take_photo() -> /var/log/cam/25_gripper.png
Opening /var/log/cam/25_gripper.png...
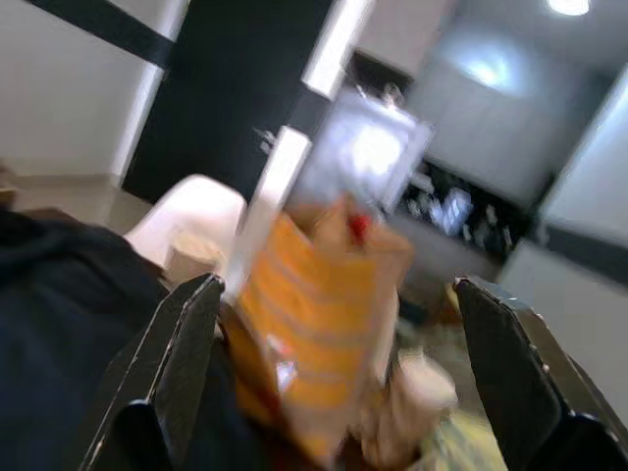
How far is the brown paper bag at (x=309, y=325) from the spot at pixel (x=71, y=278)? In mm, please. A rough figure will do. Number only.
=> 222
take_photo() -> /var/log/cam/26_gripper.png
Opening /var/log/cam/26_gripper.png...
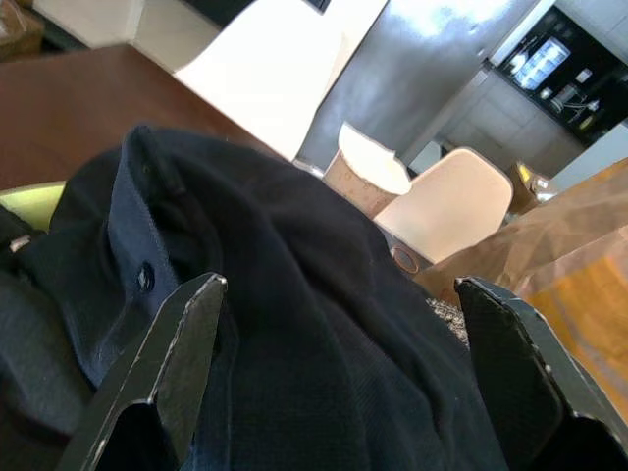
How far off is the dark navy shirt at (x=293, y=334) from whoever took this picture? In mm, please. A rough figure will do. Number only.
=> 124
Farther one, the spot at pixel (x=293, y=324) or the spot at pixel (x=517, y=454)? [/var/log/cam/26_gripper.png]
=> spot at pixel (x=293, y=324)
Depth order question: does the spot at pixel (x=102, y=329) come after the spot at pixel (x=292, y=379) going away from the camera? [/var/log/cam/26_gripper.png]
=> Yes.
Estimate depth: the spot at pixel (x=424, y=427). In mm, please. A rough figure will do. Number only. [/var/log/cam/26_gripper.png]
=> 129
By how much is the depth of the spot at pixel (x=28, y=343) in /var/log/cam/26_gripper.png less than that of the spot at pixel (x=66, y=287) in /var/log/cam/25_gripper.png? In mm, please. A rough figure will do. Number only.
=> 184
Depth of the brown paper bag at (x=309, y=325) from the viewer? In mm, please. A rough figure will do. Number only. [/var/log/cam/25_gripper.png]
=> 418
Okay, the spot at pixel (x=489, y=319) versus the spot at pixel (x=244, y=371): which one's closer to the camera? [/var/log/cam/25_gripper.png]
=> spot at pixel (x=489, y=319)
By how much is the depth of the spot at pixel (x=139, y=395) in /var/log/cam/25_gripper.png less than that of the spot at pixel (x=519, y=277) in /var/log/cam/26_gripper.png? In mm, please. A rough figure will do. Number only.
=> 275
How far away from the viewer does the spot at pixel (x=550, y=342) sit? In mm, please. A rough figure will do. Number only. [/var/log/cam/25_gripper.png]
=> 76
